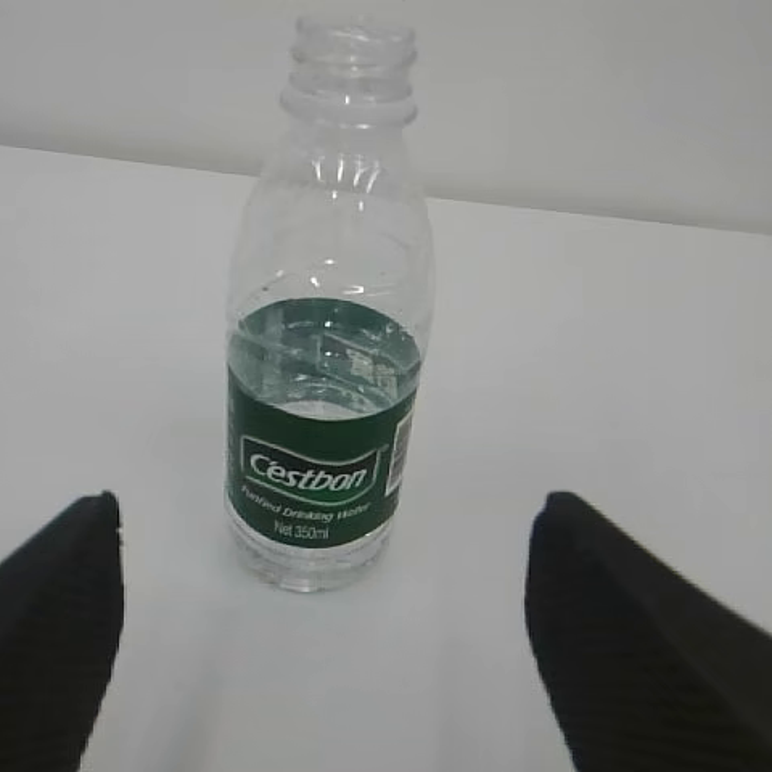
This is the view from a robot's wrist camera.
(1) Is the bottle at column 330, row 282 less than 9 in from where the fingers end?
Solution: Yes
